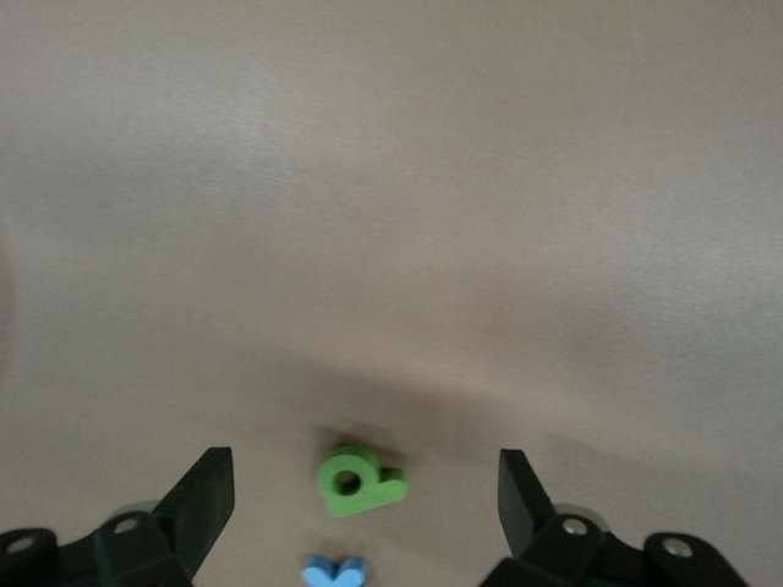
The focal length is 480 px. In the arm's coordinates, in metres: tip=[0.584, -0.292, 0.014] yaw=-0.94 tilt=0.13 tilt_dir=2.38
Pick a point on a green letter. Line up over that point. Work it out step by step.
Green letter: at (355, 479)
Where the gripper would land: (373, 458)
Offset right in the image ≈ -0.008 m
Offset up in the image ≈ -0.011 m
Image right, in the arm's axes = (cos(yaw), sin(yaw)) = (cos(-0.94), sin(-0.94)) = (0.590, -0.808)
Image up, in the arm's axes = (-sin(yaw), cos(yaw)) = (0.808, 0.590)
Move = offset right × image right + offset up × image up = -0.008 × (0.590, -0.808) + (-0.011) × (0.808, 0.590) = (-0.014, 0.000) m
Goal = tip + move = (0.584, -0.292) + (-0.014, 0.000) = (0.570, -0.292) m
Distance to move = √((-0.014)² + 0.000²) = 0.014 m
Already lined up (within 0.02 m)? 0.014 < 0.02, so yes
